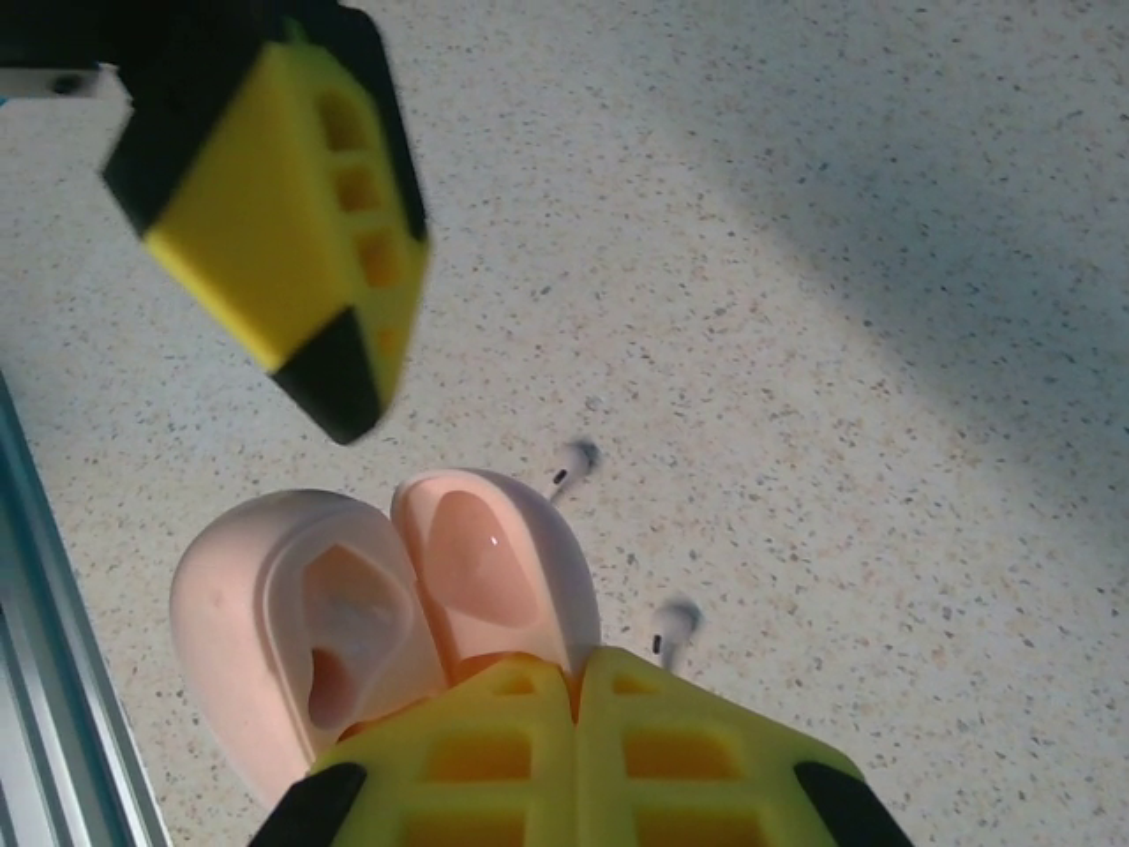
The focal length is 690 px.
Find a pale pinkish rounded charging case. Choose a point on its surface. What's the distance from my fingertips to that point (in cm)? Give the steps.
Where the fingertips would meet: at (577, 687), depth ~ 9.3 cm
Pale pinkish rounded charging case: at (327, 616), depth ~ 7.6 cm
Forward = object depth - fingertip depth = 7.6 - 9.3 = -1.7 cm
Right of the fingertips ~ -2.8 cm
Down from the fingertips ~ -1.4 cm
Total distance = sqrt(forward**2 + right**2 + down**2) = sqrt((-1.7)**2 + (-2.8)**2 + (-1.4)**2) = 3.6 cm
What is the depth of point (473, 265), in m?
0.355
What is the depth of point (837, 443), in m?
0.288
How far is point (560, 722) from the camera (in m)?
0.070
